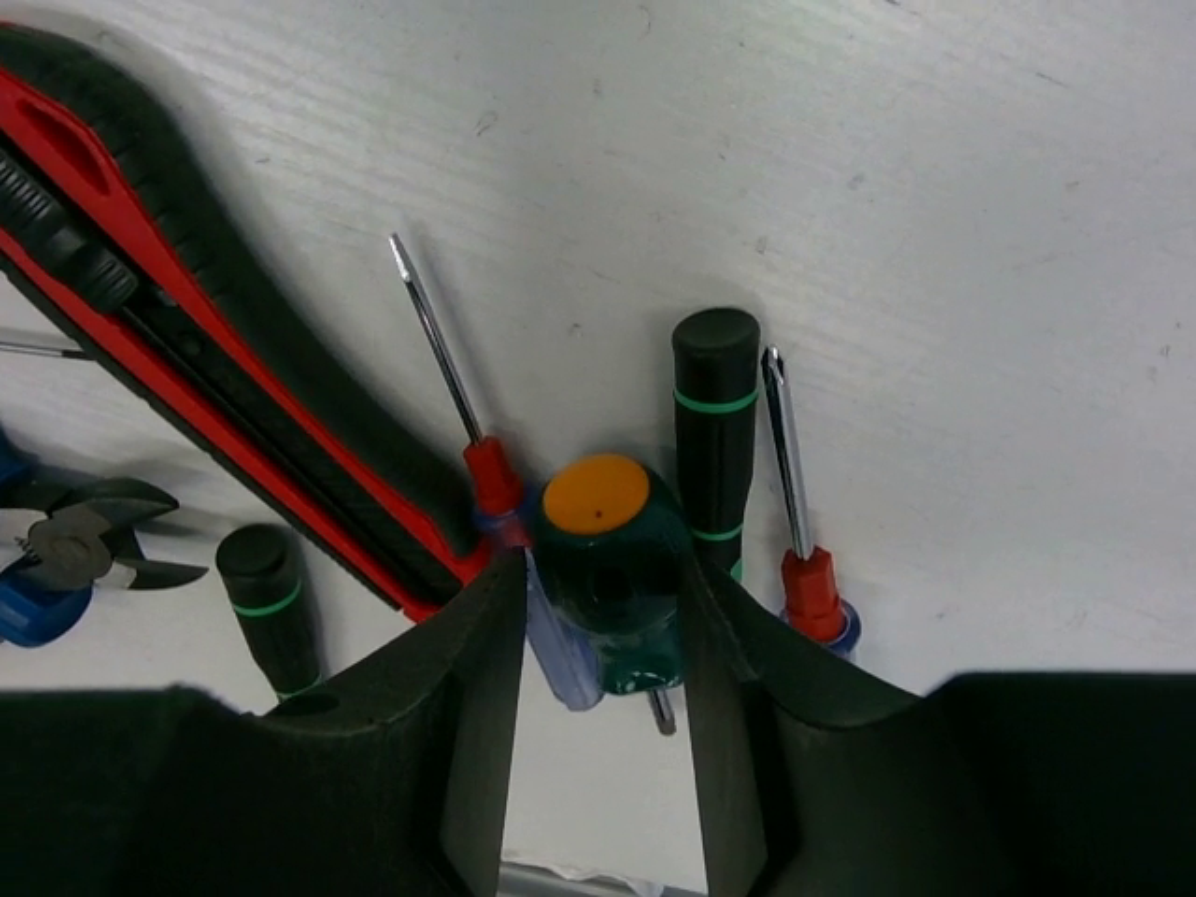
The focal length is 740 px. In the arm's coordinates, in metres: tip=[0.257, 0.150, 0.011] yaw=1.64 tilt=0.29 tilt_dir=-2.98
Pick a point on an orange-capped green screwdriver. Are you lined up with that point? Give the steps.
Orange-capped green screwdriver: pixel (595, 509)
Spot straight below the gripper: (597, 569)
Offset right in the picture: about 0.000 m
Offset up in the picture: about 0.012 m
Picture right, in the arm's axes = (cos(yaw), sin(yaw)) = (cos(1.64), sin(1.64)) = (-0.069, 0.998)
Picture up, in the arm's axes = (-sin(yaw), cos(yaw)) = (-0.998, -0.069)
Move = offset right * picture right + offset up * picture up = 0.000 * (-0.069, 0.998) + 0.012 * (-0.998, -0.069) = (-0.012, -0.001) m
Target = tip + move = (0.257, 0.150) + (-0.012, -0.001) = (0.245, 0.149) m
Distance to move = sqrt((-0.012)^2 + (-0.001)^2) = 0.012 m
Lined up (within 0.02 m)? 0.012 < 0.02, so yes
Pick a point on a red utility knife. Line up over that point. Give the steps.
Red utility knife: pixel (204, 327)
Spot straight below the gripper: (597, 569)
Offset right in the picture: about -0.071 m
Offset up in the picture: about 0.048 m
Picture right, in the arm's axes = (cos(yaw), sin(yaw)) = (cos(1.64), sin(1.64)) = (-0.069, 0.998)
Picture up, in the arm's axes = (-sin(yaw), cos(yaw)) = (-0.998, -0.069)
Move = offset right * picture right + offset up * picture up = -0.071 * (-0.069, 0.998) + 0.048 * (-0.998, -0.069) = (-0.043, -0.074) m
Target = tip + move = (0.257, 0.150) + (-0.043, -0.074) = (0.214, 0.076) m
Distance to move = sqrt((-0.043)^2 + (-0.074)^2) = 0.086 m
Lined up to begin with (within 0.02 m)? 0.086 >= 0.02, so no
